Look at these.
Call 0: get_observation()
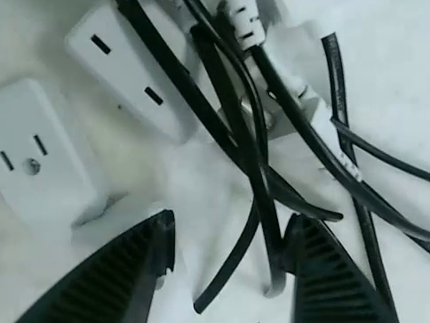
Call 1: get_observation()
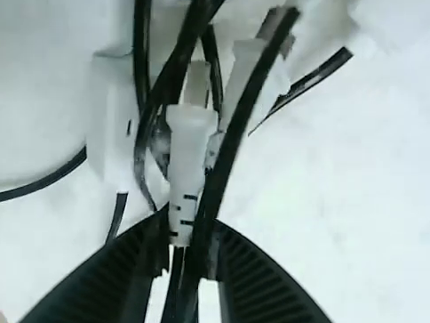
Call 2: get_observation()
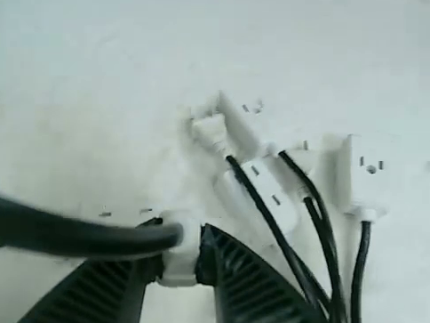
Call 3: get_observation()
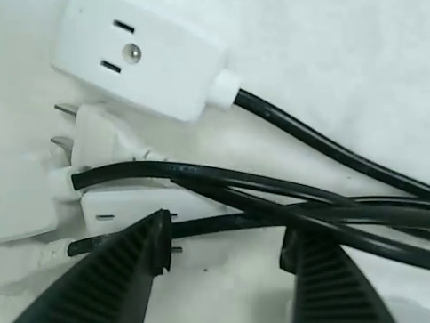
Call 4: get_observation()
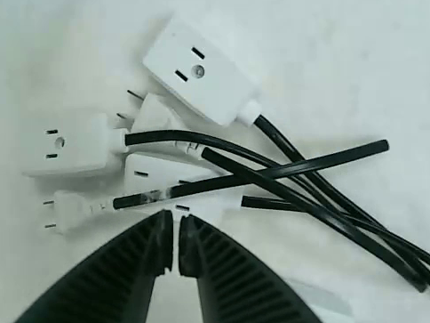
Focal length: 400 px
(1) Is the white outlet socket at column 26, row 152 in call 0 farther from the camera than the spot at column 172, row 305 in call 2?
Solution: no
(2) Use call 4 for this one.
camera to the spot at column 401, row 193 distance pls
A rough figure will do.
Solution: 178 millimetres
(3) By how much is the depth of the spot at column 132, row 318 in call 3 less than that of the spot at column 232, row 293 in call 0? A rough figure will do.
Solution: 62 millimetres
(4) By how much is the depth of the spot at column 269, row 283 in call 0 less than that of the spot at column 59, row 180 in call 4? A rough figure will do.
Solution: 49 millimetres
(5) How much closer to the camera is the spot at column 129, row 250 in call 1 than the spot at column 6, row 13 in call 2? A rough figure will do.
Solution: 181 millimetres
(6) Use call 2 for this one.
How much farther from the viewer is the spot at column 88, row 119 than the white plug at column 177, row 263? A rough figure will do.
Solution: 134 millimetres
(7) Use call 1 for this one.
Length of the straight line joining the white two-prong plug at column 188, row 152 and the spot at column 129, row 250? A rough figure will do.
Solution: 34 millimetres
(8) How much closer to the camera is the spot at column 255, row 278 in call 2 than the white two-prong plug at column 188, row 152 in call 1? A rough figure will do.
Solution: 20 millimetres
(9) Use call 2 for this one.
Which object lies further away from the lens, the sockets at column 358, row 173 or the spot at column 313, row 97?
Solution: the spot at column 313, row 97
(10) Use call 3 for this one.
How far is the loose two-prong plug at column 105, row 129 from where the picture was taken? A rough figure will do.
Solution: 132 millimetres
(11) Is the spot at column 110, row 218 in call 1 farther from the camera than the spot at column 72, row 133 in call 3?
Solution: yes
